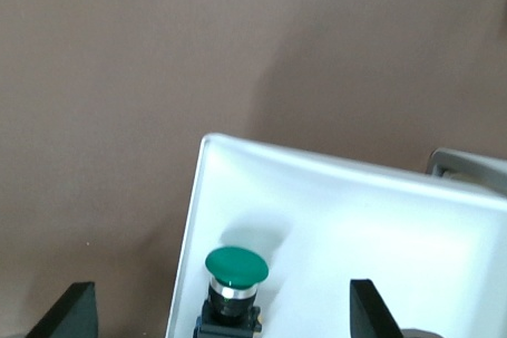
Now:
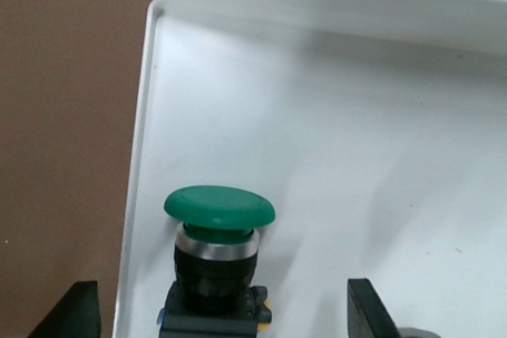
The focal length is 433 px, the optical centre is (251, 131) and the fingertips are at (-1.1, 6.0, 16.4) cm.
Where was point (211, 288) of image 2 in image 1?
[229, 312]
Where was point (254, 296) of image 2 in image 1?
[252, 313]
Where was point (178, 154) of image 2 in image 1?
[212, 221]
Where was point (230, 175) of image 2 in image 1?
[244, 240]
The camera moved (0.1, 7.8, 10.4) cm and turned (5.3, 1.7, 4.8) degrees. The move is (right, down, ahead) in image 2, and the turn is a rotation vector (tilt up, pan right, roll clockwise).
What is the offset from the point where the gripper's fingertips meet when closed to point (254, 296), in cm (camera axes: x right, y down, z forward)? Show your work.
Match in image 1: (252, 313)
Lens distortion: small
With the camera's turn undone = (252, 313) rotated by (-5.3, -1.7, -4.8) degrees = (257, 362)
Parallax in y = 362 - 296 = 66 px
Pixels from centre = 362 - 131 = 231 px
Depth = (focal length * move down - pixels from centre * move ahead) / parallax = (433 * 7.8 - 231 * 10.4) / 66 = (3377.4 - 2402.4) / 66 = 975 / 66 = 14.8 cm
Right of the camera = (x - centre x) * depth / focal length = (254 - 251) * 14.8 / 433 = 0.1 cm
Down from the camera = (y - centre y) * depth / focal length = (296 - 131) * 14.8 / 433 = 5.6 cm
From the fingertips = (right, down, depth) - fingertips = (0.1, 5.6, 14.8) - (-1.1, 6.0, 16.4) = (1.2, -0.4, -1.6) cm
Between the fingers? yes
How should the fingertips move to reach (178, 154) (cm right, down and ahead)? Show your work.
Match in image 1: (212, 221)
Lens distortion: small
With the camera's turn undone = (212, 221) rotated by (-5.3, -1.7, -4.8) degrees = (208, 268)
Parallax in y = 268 - 154 = 114 px
Pixels from centre = 268 - 131 = 137 px
Depth = (focal length * move down - pixels from centre * move ahead) / parallax = (433 * 7.8 - 137 * 10.4) / 114 = (3377.4 - 1424.8) / 114 = 1952.6 / 114 = 17.1 cm
Right of the camera = (x - centre x) * depth / focal length = (178 - 251) * 17.1 / 433 = -2.9 cm
Down from the camera = (y - centre y) * depth / focal length = (154 - 131) * 17.1 / 433 = 0.9 cm
From the fingertips = (right, down, depth) - fingertips = (-2.9, 0.9, 17.1) - (-1.1, 6.0, 16.4) = (-1.8, -5.1, 0.7) cm
Between the fingers? no
